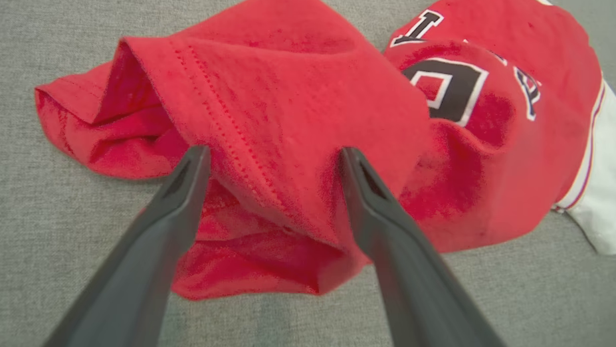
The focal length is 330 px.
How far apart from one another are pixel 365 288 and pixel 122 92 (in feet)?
0.488

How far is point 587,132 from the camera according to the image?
21.8 centimetres

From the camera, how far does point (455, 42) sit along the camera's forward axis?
6.82 inches

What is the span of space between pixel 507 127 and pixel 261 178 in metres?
0.109

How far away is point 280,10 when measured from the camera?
135mm

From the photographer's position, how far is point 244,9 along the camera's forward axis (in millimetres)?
135

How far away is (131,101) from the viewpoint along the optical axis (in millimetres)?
126

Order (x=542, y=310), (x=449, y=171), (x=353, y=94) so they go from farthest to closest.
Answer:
(x=542, y=310) → (x=449, y=171) → (x=353, y=94)

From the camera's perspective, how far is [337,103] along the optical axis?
11.9cm

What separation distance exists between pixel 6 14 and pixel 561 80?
0.334 meters

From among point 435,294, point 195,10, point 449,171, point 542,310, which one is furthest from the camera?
point 542,310

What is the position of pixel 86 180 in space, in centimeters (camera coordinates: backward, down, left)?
(-13.9, 0.4, 10.3)

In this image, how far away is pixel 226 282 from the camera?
0.139 meters

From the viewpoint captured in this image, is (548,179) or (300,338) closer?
(300,338)

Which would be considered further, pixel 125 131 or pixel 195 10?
pixel 195 10

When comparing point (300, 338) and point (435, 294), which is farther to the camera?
point (300, 338)

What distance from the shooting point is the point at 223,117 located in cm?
10.8

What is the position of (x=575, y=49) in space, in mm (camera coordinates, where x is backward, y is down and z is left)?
(-238, -87, -186)

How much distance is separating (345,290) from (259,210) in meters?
0.083

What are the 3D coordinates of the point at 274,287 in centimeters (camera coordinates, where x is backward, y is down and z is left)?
(-14.6, 4.9, 1.5)

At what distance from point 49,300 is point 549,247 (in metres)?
0.280

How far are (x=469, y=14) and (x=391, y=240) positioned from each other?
199 millimetres

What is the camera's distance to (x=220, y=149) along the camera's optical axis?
10.8 centimetres
